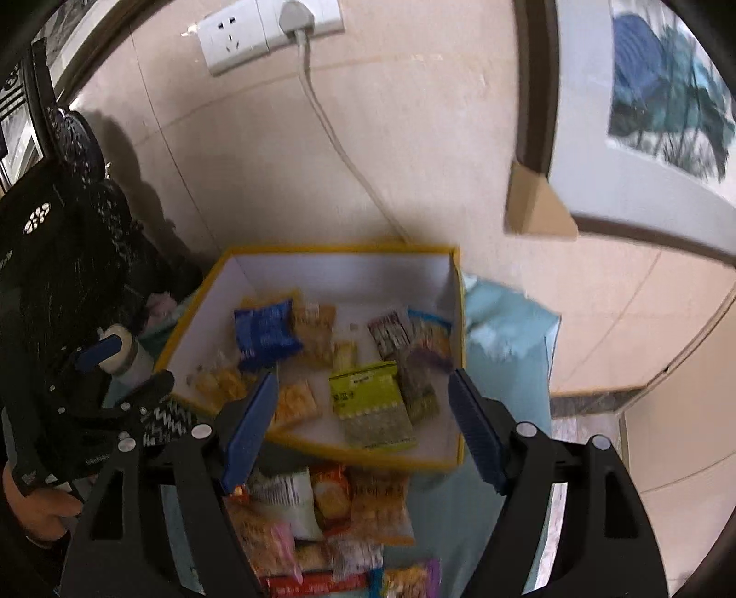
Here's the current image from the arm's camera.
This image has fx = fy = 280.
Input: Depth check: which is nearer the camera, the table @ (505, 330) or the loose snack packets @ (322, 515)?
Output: the loose snack packets
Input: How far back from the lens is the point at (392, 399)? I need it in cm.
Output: 28.7 centimeters
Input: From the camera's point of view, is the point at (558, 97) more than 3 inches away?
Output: yes
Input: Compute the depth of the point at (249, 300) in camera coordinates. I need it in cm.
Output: 42.4 centimeters
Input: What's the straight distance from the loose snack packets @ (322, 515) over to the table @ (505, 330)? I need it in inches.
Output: 11.9 inches
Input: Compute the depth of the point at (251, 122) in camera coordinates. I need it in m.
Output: 0.274 meters
